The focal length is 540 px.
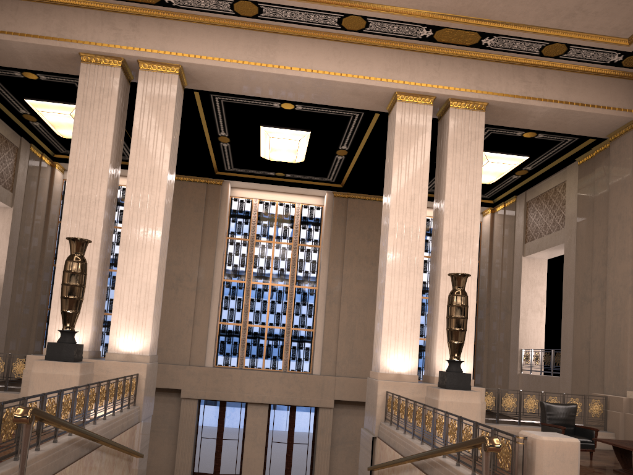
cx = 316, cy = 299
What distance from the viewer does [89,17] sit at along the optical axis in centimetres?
966

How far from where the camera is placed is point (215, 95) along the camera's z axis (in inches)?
446

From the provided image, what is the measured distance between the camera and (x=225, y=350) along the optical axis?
55.1 ft

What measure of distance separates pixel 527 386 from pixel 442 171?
6.98 m

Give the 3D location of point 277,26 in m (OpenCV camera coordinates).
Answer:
(-0.72, -4.99, 9.95)

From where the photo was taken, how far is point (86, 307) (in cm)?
939

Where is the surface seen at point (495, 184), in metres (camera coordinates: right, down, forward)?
(5.10, -3.30, 15.51)

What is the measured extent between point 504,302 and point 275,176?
778 cm

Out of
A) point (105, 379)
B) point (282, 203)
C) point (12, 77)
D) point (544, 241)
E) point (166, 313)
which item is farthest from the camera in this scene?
point (282, 203)

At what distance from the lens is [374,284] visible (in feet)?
55.1

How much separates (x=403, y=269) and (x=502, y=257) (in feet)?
25.3

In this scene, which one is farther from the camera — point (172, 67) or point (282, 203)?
point (282, 203)

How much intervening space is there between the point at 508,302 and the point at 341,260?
5081mm

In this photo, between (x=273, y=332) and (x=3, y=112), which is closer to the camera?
(x=3, y=112)

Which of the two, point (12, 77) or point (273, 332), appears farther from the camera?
point (273, 332)

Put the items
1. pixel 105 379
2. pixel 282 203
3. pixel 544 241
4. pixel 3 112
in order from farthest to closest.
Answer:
pixel 282 203 > pixel 544 241 > pixel 3 112 > pixel 105 379

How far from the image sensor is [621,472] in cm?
762

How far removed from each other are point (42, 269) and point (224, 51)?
938 cm

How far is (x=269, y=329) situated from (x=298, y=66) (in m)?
8.81

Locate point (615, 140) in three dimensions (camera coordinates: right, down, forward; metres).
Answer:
(6.17, -3.30, 11.24)

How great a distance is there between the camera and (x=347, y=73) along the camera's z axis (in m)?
10.1

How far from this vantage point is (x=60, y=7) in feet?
31.6

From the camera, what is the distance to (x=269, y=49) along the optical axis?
9941 millimetres
